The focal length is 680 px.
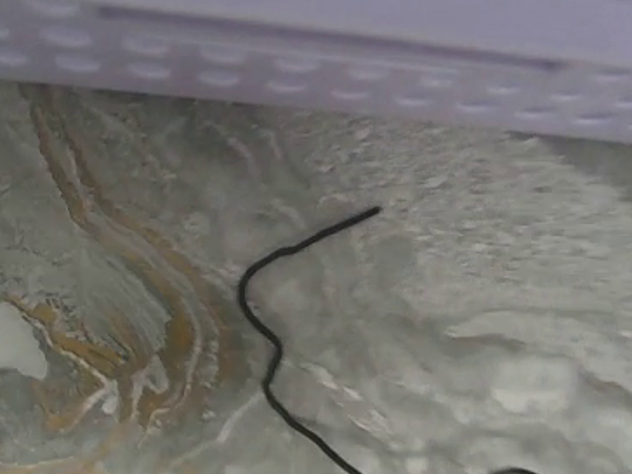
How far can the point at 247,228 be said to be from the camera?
0.553 feet

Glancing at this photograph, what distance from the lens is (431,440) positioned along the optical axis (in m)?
0.171

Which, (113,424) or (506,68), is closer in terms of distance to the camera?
(506,68)

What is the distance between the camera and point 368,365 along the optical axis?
0.170m

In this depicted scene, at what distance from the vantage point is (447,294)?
17.7 centimetres

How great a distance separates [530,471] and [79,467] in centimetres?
11.3

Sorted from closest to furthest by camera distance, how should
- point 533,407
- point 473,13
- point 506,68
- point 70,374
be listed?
1. point 473,13
2. point 506,68
3. point 70,374
4. point 533,407

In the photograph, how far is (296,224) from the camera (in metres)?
0.171

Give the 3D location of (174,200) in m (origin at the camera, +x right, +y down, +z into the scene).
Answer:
(-0.034, -0.009, 0.166)

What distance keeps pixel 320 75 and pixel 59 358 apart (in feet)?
0.286

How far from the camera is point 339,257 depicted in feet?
0.565

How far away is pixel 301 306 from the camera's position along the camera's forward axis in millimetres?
169

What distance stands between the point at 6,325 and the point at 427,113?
112 mm

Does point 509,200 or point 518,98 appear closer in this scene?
point 518,98

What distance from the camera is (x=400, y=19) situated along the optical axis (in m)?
0.093

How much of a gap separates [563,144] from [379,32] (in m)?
0.113

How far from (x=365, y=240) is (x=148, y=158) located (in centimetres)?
5.7

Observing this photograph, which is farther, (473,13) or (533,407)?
(533,407)

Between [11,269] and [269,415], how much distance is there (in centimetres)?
7.0

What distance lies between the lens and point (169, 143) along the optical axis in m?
0.168

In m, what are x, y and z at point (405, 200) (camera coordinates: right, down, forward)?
(0.023, -0.009, 0.178)

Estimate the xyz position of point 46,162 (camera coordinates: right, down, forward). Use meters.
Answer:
(-0.064, -0.018, 0.161)

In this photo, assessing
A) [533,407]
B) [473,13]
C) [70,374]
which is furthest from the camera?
[533,407]
